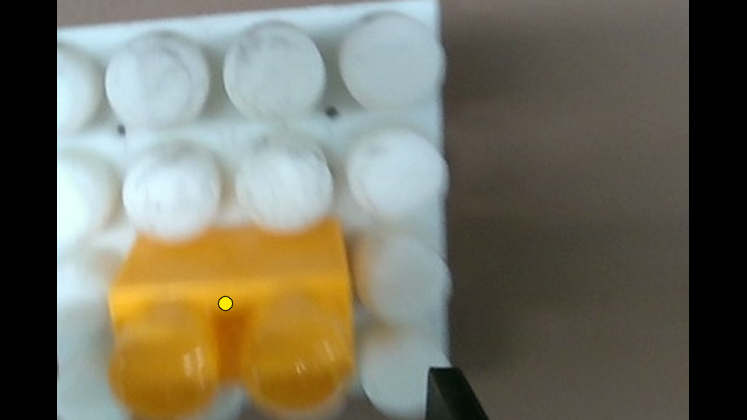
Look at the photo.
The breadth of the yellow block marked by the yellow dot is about 60mm.
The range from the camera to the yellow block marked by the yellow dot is 167mm.
